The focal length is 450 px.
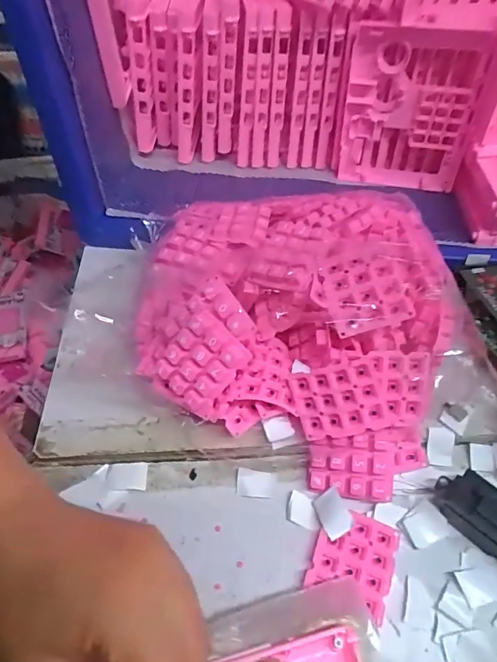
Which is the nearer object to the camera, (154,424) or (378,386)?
(378,386)

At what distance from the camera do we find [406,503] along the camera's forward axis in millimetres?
325

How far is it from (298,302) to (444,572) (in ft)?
0.672

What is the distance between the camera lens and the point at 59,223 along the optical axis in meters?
1.093

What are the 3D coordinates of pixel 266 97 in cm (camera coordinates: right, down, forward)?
(2.1, -26.1, 50.1)

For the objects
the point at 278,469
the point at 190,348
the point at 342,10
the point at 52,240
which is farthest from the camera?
the point at 52,240

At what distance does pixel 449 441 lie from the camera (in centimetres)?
34.8

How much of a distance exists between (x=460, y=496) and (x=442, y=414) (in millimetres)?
70

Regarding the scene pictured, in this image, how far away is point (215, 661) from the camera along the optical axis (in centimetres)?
23.5

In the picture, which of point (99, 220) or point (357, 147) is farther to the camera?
point (357, 147)

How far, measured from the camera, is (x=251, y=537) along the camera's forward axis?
12.22 inches

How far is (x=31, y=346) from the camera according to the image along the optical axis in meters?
0.881

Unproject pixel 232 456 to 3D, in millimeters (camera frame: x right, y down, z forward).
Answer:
(-12, 94, 338)

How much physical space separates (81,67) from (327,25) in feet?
0.768

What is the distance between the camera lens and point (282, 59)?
0.461 meters

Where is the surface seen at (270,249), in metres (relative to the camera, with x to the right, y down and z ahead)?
(0.017, -0.060, 0.333)

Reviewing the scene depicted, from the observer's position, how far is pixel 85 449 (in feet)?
1.079

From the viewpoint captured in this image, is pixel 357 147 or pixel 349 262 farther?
pixel 357 147

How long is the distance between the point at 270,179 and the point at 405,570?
1.385 feet

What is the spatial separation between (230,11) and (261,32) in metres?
0.038

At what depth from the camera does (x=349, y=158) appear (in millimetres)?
530

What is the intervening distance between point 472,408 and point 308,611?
20.0 centimetres

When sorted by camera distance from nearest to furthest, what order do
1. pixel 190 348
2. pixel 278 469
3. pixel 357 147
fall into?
pixel 190 348
pixel 278 469
pixel 357 147
